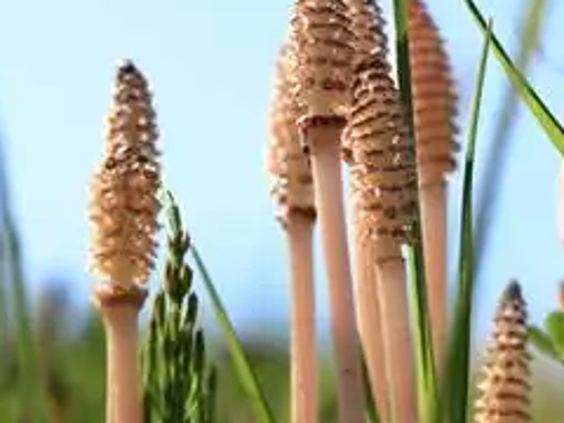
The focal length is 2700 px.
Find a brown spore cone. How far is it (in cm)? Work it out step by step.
Location: (128, 189)
Endpoints: (121, 292), (135, 66)
Size in the image = √((135 - 121)² + (292 - 66)²) = 226 px
Actual size ≈ 3.4 cm
Depth = focal length · actual size / size in the image = 2700 · 3.4 / 226 = 40.6 cm
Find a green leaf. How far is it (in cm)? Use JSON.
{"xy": [245, 374], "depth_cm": 44.2}
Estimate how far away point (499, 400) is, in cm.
44.1
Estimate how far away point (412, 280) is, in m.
0.398
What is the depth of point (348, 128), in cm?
39.8
